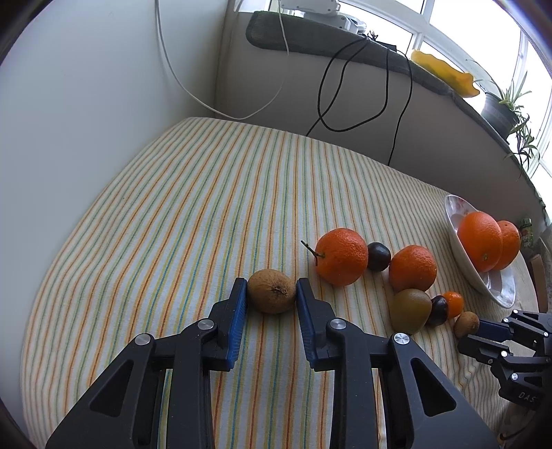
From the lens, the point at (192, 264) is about 126 millimeters away.
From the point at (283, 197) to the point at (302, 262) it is 64 millimeters.
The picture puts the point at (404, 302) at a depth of 110 millimeters.
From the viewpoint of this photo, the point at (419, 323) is 104 millimeters away.
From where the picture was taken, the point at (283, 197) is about 181 millimeters away.
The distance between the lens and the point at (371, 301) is 132 millimeters.
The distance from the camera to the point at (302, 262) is 143 millimeters.
